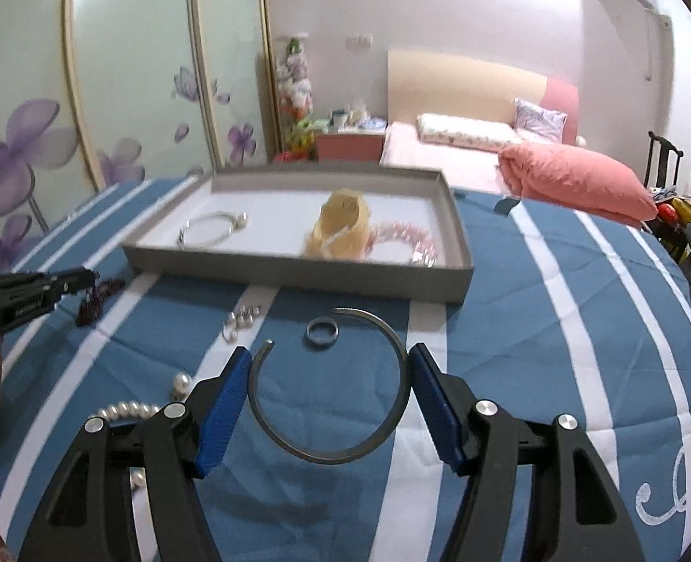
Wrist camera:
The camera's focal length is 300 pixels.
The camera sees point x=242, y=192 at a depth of 383 millimeters.
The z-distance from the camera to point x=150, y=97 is 885 millimeters.
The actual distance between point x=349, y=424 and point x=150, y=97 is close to 1401 millimeters.
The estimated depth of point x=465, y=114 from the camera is 1694 millimeters.
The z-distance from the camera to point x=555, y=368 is 163 millimeters.
